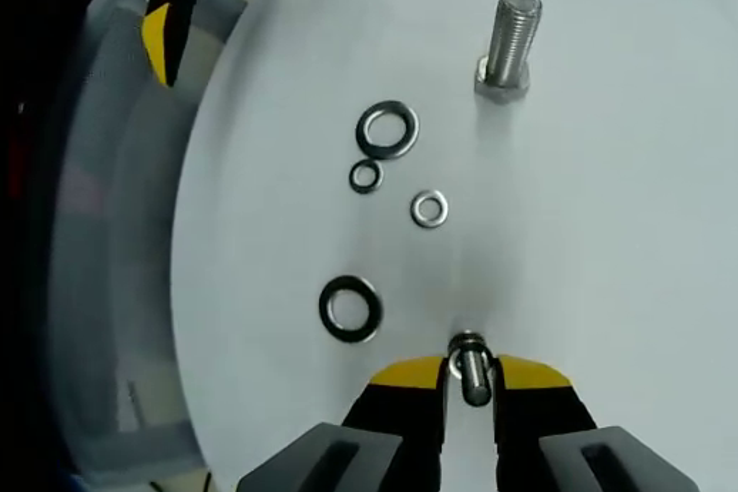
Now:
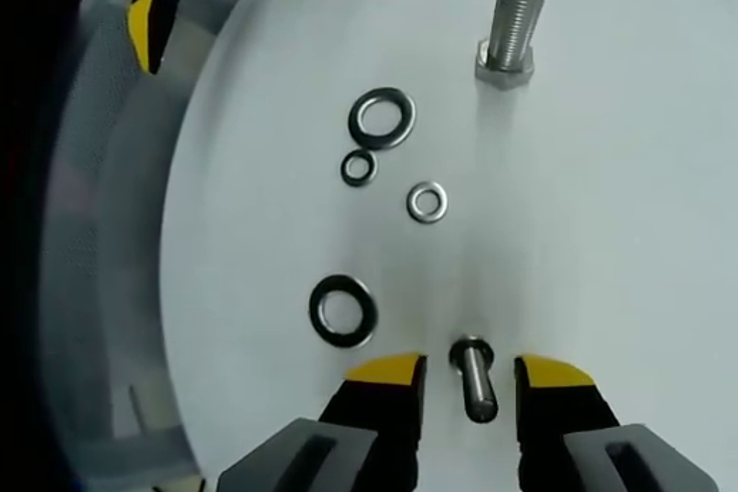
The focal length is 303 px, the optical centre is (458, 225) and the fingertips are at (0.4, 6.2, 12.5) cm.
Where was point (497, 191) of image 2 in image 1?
[495, 199]
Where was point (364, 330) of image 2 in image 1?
[370, 326]
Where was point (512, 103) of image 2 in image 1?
[509, 116]
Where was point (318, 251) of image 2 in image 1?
[326, 253]
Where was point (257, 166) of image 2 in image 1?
[267, 172]
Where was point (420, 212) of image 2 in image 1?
[422, 218]
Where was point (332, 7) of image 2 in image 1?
[339, 21]
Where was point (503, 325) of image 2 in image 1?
[499, 325]
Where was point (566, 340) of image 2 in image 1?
[559, 340]
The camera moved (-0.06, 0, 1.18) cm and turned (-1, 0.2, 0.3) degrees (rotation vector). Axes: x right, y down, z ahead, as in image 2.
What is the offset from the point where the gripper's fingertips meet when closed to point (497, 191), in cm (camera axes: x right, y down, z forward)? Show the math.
Match in image 1: (495, 199)
Lens distortion: small
With the camera's turn undone = (495, 199) rotated by (1, -0.2, -0.3) degrees = (494, 193)
Disparity in x = 494 - 497 = -3 px, too small to triangulate
Estimated depth ≈ 14.2 cm
Right of the camera = (x - centre x) · depth / focal length = (497 - 458) · 14.2 / 303 = 1.8 cm
Down from the camera = (y - centre y) · depth / focal length = (191 - 225) · 14.2 / 303 = -1.6 cm
From the fingertips = (right, down, depth) - fingertips = (1.8, -1.6, 14.2) - (0.4, 6.2, 12.5) = (1.4, -7.8, 1.7) cm
Between the fingers? no
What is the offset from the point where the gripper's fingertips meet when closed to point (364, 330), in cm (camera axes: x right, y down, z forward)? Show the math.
Match in image 1: (370, 326)
Lens distortion: small
With the camera's turn undone = (370, 326) rotated by (1, -0.2, -0.3) degrees = (370, 321)
Disparity in y = 321 - 330 = -9 px, too small to triangulate
Estimated depth ≈ 13.1 cm
Right of the camera ≈ -4.4 cm
Down from the camera ≈ 4.9 cm
From the fingertips = (right, down, depth) - fingertips = (-4.4, 4.9, 13.1) - (0.4, 6.2, 12.5) = (-4.8, -1.3, 0.6) cm
Between the fingers? maybe
